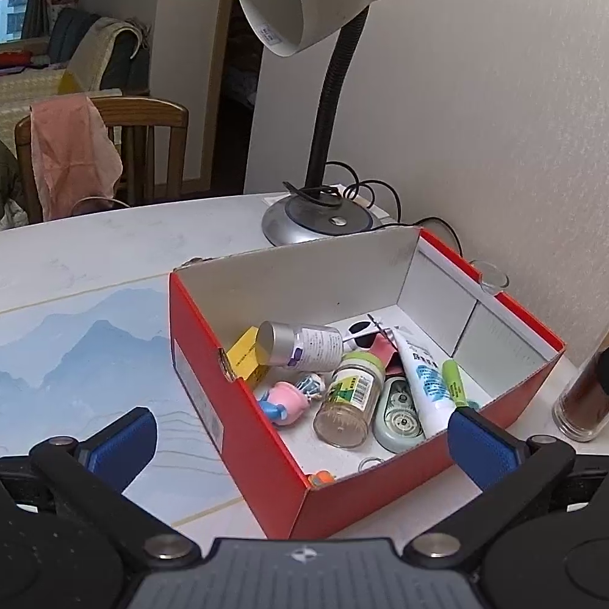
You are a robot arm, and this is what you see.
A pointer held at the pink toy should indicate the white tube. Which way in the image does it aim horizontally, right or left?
right
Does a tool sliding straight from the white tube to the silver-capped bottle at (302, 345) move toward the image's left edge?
yes
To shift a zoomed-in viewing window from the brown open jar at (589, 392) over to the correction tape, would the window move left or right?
left
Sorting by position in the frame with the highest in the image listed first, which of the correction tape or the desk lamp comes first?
the desk lamp
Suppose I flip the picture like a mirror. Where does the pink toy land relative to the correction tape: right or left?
right
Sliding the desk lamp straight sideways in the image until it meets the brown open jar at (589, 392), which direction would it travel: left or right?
right
